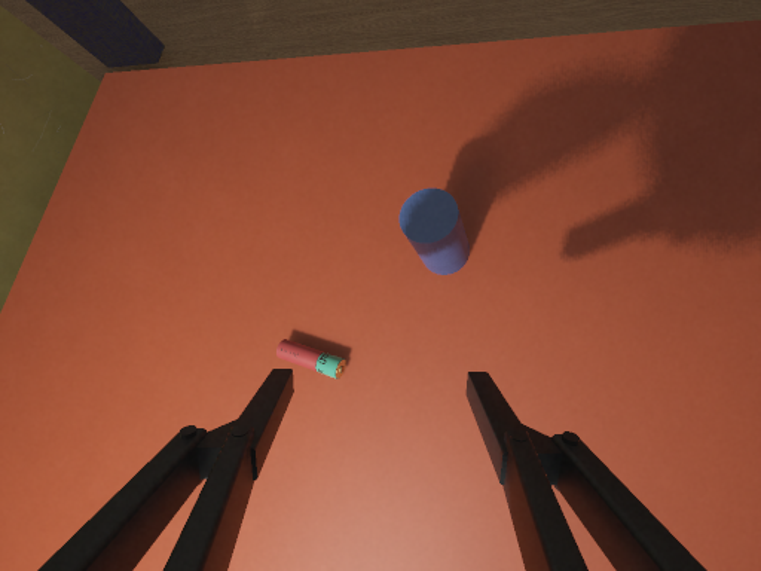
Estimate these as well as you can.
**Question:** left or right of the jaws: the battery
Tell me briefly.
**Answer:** Left, I think.

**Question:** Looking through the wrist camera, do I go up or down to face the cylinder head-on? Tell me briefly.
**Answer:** Should be up.

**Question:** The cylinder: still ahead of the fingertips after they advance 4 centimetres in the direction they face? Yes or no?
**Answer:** Yes.

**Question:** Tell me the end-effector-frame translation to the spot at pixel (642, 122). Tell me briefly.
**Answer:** 17.0 centimetres right, 11.4 centimetres up and 13.2 centimetres forward, gripper frame.

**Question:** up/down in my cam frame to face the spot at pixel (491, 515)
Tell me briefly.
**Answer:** Down.

